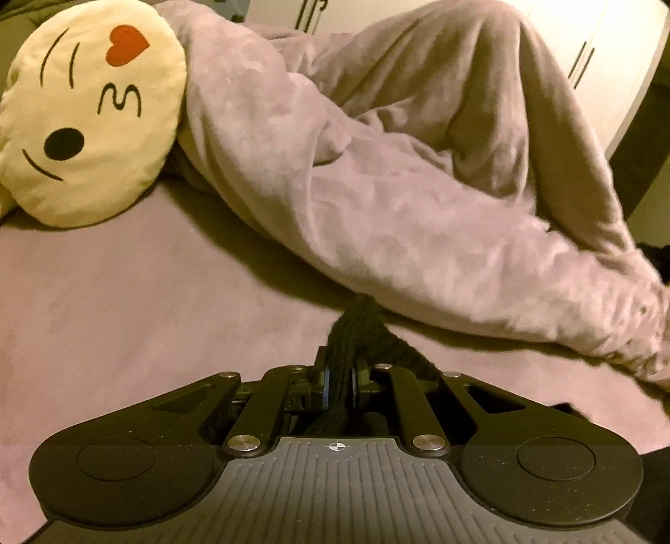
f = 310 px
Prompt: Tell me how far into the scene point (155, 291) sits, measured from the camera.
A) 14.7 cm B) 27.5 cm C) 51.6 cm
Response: B

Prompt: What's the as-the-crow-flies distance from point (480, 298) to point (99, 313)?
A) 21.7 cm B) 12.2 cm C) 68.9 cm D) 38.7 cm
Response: D

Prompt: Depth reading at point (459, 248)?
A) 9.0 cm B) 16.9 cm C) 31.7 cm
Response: C

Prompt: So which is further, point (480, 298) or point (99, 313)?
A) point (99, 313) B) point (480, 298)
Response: B

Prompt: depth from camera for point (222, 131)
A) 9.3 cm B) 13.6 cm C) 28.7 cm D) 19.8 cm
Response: C

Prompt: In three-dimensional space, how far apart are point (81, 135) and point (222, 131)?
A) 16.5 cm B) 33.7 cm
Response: A

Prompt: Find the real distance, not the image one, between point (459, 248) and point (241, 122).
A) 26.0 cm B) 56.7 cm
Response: A

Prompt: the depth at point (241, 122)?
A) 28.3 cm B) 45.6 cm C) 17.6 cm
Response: A

